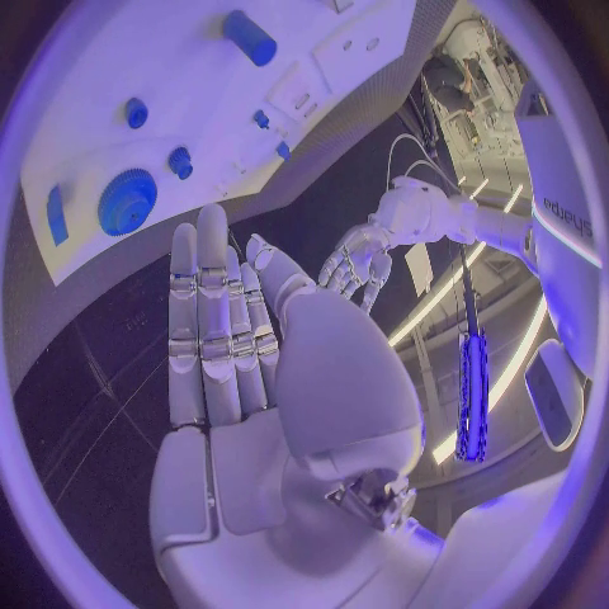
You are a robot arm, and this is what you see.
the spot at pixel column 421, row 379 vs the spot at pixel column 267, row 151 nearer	The spot at pixel column 267, row 151.
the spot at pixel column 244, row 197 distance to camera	34.1 cm.
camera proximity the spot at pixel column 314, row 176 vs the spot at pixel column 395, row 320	The spot at pixel column 314, row 176.
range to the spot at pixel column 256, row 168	26.8 cm.
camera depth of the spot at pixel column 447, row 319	243.7 cm.
